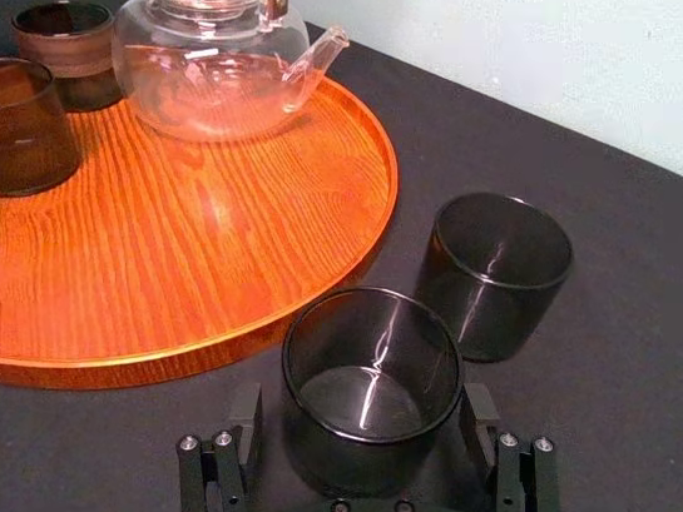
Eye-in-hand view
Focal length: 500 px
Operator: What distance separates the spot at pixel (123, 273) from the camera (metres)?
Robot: Roughly 0.268m
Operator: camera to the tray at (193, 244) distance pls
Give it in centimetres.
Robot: Roughly 28.9cm
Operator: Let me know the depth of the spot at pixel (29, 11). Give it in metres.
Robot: Roughly 0.364m
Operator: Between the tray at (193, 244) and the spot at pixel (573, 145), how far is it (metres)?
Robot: Roughly 0.314m
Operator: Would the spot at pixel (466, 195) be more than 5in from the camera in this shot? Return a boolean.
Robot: True
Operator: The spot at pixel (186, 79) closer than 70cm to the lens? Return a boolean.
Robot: True
